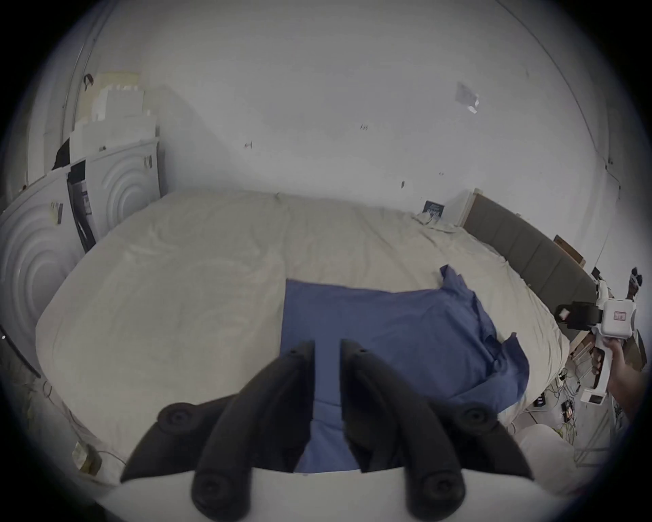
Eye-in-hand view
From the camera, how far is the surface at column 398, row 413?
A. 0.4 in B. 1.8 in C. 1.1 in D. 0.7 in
B. 1.8 in
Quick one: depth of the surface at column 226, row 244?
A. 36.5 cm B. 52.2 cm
B. 52.2 cm
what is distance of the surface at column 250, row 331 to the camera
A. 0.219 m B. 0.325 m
B. 0.325 m
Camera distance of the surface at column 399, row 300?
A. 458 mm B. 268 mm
A. 458 mm
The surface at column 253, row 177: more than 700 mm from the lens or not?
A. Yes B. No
A. Yes
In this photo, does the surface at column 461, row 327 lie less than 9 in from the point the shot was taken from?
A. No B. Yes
A. No
